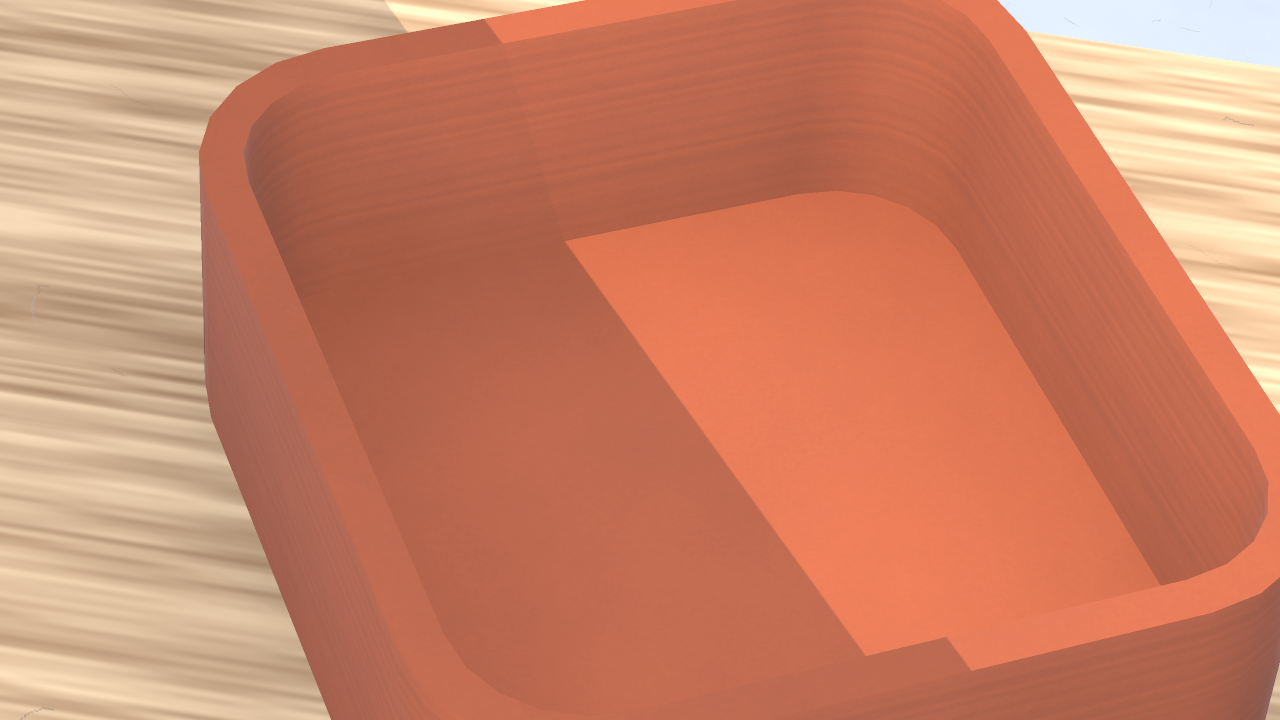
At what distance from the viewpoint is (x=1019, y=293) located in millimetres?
595

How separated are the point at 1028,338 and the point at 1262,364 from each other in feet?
0.13

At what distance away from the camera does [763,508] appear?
57.4 cm

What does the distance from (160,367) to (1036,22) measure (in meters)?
1.19

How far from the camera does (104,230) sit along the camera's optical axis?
2.010 ft

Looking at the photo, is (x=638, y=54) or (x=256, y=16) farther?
(x=256, y=16)

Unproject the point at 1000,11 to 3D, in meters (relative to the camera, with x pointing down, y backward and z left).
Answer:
(-0.052, -0.592, -0.054)

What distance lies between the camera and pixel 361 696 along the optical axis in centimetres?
52.1

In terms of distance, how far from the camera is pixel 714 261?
0.61 meters

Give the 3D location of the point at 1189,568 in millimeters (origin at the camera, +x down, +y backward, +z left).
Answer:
(29, -556, -77)

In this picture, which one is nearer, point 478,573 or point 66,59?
point 478,573

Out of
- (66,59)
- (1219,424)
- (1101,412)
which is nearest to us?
(1219,424)

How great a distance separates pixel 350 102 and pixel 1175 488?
5.18 inches

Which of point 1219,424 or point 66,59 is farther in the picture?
point 66,59

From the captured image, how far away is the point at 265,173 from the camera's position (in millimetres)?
574

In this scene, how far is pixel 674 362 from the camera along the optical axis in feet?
1.95

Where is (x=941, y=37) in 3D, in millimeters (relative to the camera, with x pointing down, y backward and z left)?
(-49, -597, -45)

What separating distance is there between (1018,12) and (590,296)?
1173 millimetres

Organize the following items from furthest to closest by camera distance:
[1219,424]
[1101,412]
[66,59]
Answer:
[66,59] > [1101,412] > [1219,424]

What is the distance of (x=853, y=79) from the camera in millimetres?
608

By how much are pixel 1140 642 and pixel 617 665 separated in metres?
0.08

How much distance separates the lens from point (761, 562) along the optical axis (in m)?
0.57

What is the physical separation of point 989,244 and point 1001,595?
64 millimetres
